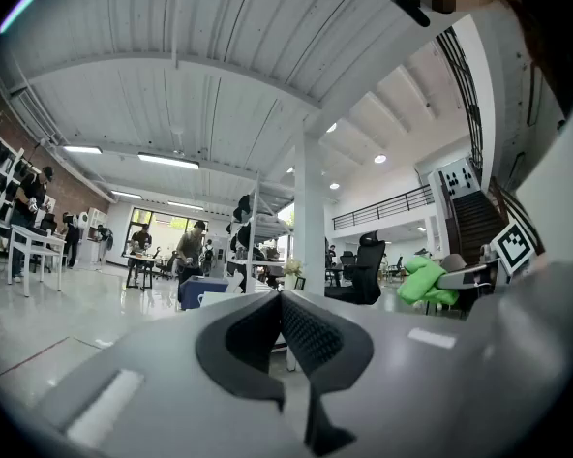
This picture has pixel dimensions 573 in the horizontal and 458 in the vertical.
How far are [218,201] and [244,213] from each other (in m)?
2.812

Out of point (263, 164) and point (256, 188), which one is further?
point (263, 164)

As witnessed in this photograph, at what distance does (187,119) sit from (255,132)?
1.091m

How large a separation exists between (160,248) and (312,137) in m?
5.867

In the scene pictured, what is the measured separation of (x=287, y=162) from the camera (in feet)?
7.668

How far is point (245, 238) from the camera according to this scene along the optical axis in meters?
1.364

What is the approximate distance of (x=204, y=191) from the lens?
12.816 feet

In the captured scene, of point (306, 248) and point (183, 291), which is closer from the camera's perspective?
point (306, 248)

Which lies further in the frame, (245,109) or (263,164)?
(263,164)

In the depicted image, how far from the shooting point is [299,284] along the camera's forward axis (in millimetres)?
1265

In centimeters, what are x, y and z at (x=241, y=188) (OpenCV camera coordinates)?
(-123.8, -111.9, 380.5)

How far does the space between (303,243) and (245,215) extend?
1.103m

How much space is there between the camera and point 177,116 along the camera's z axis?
1485mm

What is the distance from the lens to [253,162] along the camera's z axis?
2721mm

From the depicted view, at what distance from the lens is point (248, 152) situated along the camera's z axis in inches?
95.70

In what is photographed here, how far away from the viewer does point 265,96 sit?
139.5cm

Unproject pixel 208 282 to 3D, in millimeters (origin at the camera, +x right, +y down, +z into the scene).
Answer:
(-1113, 785, 1895)

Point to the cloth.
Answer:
(428, 278)
